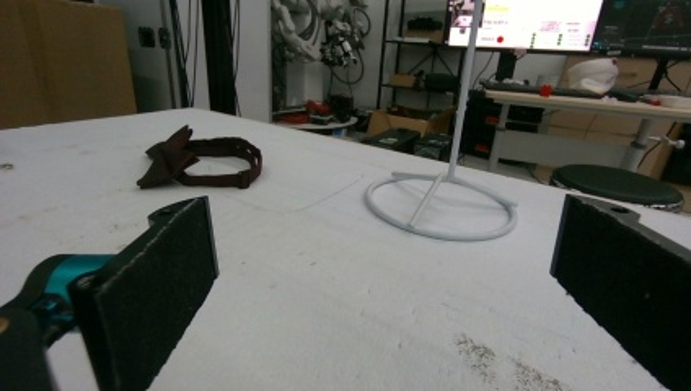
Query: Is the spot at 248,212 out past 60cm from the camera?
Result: no
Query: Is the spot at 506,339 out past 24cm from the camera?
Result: no
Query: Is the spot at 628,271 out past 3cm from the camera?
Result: yes
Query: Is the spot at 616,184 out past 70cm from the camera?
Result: yes
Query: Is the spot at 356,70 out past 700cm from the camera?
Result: no
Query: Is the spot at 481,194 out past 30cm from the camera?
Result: yes
